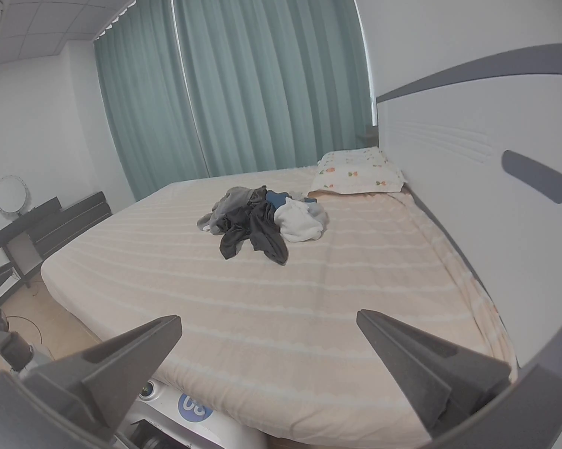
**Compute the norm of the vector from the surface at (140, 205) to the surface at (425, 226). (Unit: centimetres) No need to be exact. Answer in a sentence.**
My estimate is 176 centimetres.

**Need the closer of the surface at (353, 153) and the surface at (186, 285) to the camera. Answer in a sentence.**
The nearer one is the surface at (186, 285).

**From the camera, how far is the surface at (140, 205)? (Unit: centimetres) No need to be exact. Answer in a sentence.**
I'd say 130 centimetres.

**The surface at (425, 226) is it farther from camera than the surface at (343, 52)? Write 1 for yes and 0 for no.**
0

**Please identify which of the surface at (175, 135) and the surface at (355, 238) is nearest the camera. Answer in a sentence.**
It looks like the surface at (355, 238) is nearer.

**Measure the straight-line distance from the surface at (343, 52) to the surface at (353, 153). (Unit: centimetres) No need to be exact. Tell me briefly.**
About 93 centimetres.

